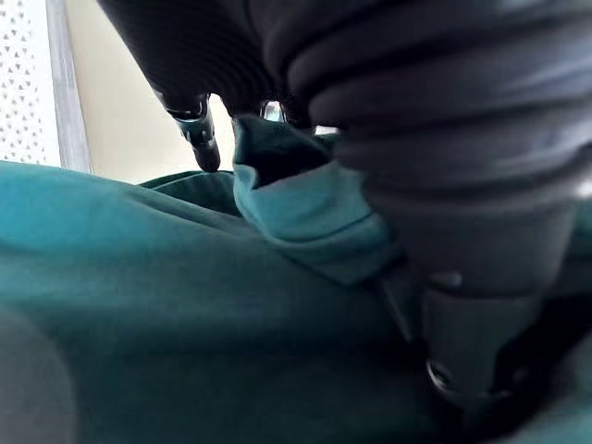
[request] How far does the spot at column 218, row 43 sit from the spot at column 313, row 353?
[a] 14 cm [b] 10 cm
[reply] b
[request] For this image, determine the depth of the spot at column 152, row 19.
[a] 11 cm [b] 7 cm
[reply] b
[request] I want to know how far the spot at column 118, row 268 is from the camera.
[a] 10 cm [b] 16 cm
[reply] a
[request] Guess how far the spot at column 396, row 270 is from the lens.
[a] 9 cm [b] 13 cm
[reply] a
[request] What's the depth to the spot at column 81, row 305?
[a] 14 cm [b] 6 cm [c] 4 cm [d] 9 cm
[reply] d
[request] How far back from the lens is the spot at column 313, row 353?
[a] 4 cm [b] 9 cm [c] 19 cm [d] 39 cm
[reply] b
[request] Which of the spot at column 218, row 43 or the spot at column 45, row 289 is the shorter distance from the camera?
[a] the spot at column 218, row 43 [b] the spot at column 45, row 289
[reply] a
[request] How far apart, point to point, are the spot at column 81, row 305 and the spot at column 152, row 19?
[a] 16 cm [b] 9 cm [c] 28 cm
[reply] b
